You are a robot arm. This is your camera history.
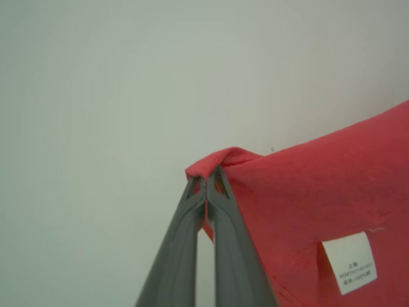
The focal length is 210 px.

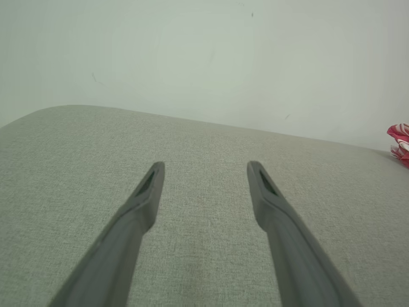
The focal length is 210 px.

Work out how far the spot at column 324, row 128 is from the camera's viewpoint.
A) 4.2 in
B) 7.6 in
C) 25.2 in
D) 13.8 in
C
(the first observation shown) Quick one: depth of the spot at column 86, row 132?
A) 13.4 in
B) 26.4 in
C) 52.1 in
A
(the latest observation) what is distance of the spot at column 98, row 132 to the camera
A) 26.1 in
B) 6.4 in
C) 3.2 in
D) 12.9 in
D
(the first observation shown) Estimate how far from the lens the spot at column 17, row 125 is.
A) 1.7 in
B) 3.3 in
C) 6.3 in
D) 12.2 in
D
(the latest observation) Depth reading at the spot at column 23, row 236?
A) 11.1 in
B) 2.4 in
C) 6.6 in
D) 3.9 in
C
